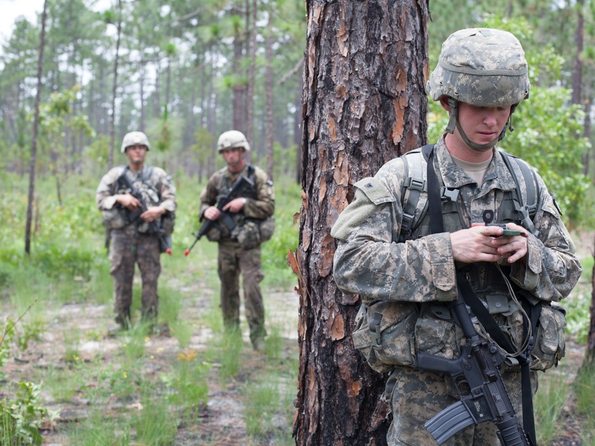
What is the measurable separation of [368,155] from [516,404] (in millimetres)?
1184

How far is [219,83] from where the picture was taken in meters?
12.0

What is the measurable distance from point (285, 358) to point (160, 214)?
2.14 m

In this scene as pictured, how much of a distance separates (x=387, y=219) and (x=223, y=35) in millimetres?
11584

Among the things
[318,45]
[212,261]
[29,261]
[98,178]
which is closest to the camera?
[318,45]

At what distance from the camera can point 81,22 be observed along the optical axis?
13828 millimetres

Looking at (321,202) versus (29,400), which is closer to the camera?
(321,202)

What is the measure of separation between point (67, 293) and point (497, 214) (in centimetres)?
635

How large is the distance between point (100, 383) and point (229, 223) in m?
2.13

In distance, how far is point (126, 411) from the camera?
12.4 feet

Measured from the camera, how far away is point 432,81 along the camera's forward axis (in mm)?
2030

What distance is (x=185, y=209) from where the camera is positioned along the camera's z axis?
53.2ft

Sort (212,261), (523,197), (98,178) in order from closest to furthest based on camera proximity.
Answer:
1. (523,197)
2. (212,261)
3. (98,178)

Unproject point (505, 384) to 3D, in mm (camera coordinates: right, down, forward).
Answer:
(760, 589, 2015)

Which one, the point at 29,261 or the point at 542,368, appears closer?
the point at 542,368

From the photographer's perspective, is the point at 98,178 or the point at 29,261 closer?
the point at 29,261

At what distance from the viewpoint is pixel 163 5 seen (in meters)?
22.8

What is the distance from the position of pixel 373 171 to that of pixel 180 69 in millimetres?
40327

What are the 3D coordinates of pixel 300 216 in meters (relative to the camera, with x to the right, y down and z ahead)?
(0.01, -0.03, 2.74)

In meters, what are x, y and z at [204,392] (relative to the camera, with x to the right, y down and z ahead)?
(-0.64, 1.17, 3.84)

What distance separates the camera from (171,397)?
3.71 metres

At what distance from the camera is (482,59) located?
74.9 inches

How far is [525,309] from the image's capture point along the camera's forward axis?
2.00 meters
